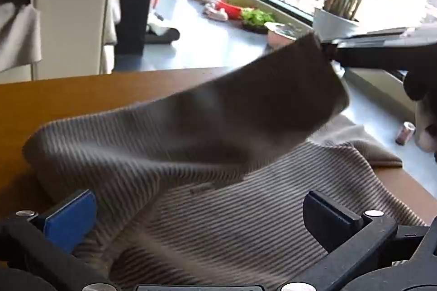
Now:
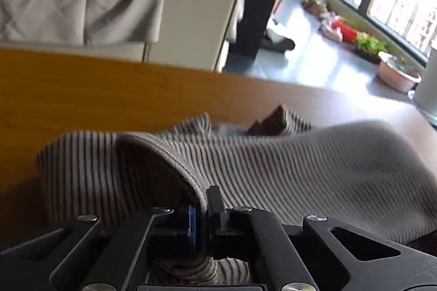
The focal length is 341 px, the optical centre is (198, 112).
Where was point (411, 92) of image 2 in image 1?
hidden
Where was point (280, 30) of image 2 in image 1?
[163, 23]
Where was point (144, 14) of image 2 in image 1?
[24, 37]
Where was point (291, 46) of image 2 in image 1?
[176, 35]
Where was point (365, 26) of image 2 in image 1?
[248, 1]
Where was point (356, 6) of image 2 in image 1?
out of view
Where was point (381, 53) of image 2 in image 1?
[267, 23]
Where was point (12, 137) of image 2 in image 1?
out of view
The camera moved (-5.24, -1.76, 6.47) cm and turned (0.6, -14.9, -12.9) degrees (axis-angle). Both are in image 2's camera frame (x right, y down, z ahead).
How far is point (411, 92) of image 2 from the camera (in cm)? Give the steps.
Match in image 1: hidden, so can't triangulate
Depth by eye ≈ 186.9 cm
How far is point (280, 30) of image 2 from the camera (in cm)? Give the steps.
Match in image 1: (163, 23)
Lens distortion: small
With the camera's turn undone = (163, 23) rotated by (-0.6, 14.9, 12.9) degrees = (272, 30)
Shift in x = 272 - 280 = -8 px, too small to triangulate
Depth by eye ≈ 197.5 cm
